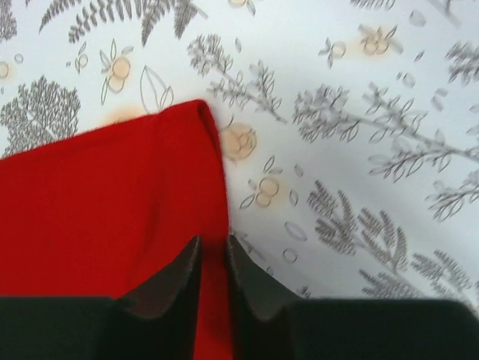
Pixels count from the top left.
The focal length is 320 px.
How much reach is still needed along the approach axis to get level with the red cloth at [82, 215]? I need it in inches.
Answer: About 1.0 inches along the axis.
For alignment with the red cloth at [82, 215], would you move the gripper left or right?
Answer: left
